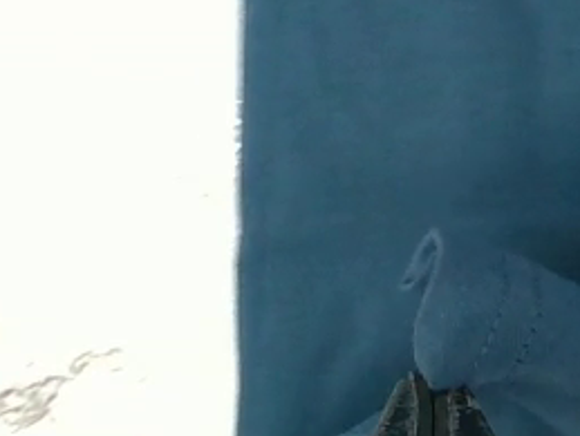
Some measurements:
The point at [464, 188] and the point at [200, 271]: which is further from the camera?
the point at [200, 271]
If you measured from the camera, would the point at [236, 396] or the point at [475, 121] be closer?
the point at [475, 121]
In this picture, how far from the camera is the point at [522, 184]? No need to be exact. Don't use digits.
seven inches
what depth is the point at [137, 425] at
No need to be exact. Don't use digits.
nine inches
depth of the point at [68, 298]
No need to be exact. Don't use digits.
nine inches
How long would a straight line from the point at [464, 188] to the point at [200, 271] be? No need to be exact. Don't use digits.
three inches
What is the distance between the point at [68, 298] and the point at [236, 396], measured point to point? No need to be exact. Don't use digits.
two inches
